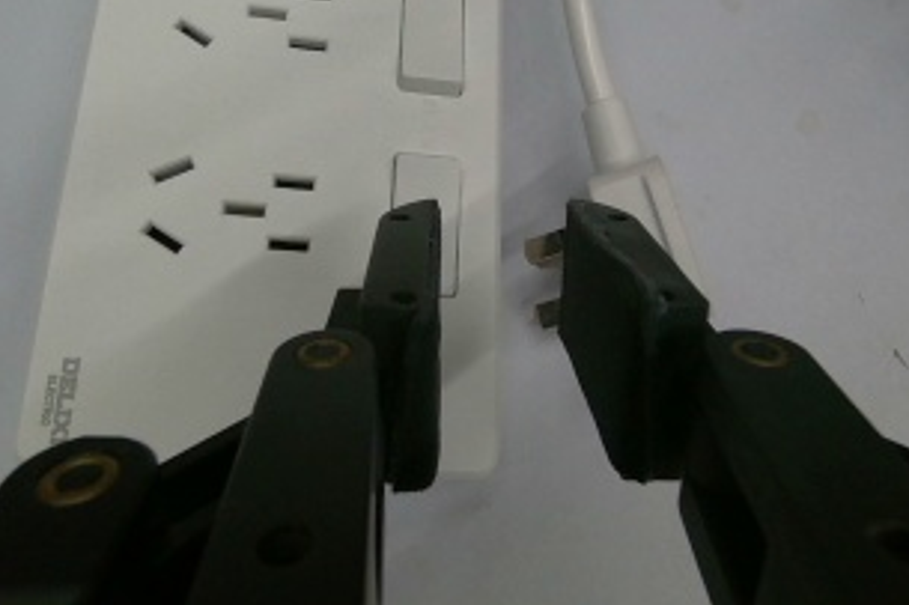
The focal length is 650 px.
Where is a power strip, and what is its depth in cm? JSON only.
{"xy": [278, 192], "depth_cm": 12.6}
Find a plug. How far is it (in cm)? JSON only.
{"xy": [627, 186], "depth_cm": 12.9}
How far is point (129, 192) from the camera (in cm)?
12.2
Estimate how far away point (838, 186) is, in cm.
17.8
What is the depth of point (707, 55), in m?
0.180
